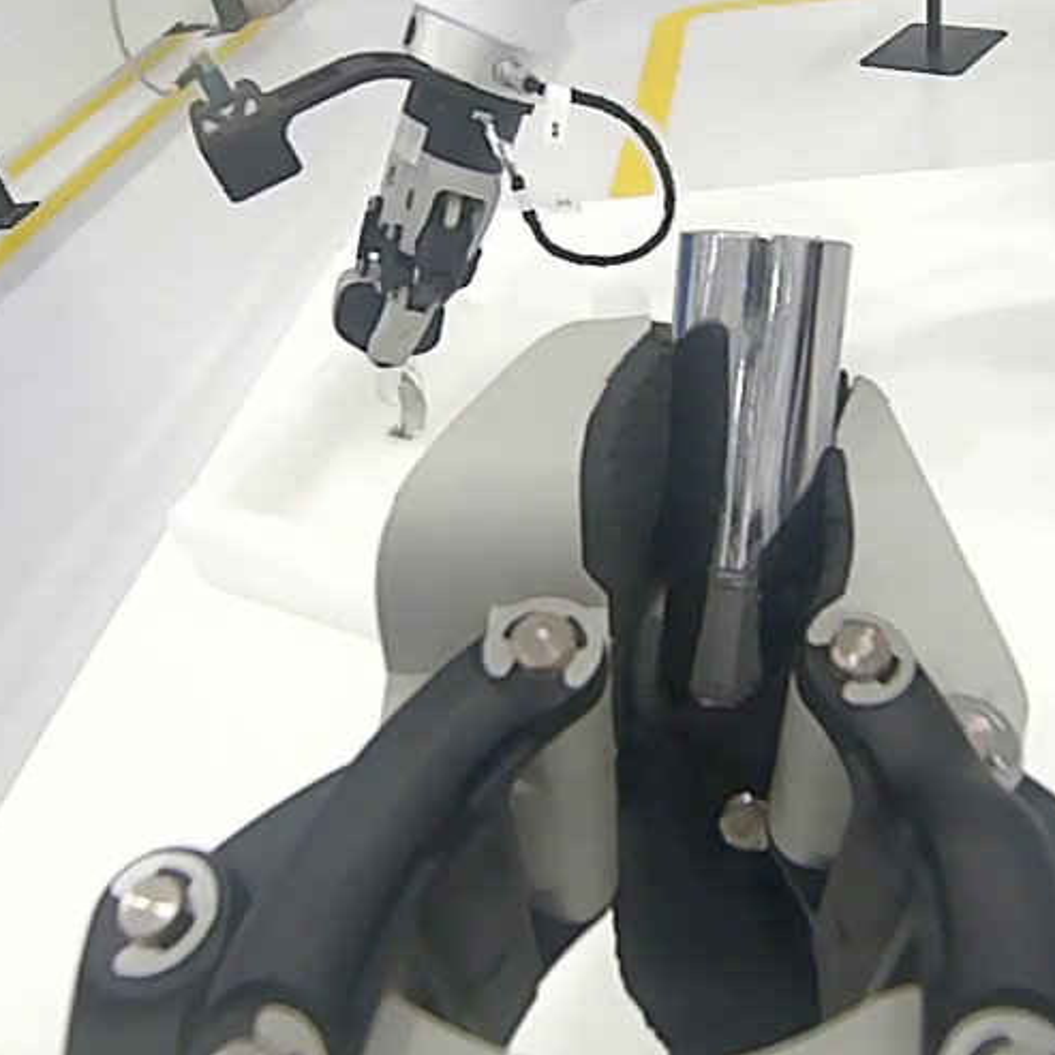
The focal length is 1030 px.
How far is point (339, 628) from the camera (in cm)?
50.0
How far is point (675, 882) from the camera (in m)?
0.115
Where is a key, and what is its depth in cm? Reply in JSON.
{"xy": [407, 405], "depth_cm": 58.3}
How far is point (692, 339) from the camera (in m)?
0.119
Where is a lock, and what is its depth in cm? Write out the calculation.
Position in the image: (760, 330)
Edge pixels: (727, 706), (766, 235)
Apparent span = sqrt((766 - 727)^2 + (706 - 235)^2) = 473 px
Physical span ≈ 5.3 cm
Distance = focal length * physical span / apparent span = 1030 * 5.3 / 473 = 11.5 cm
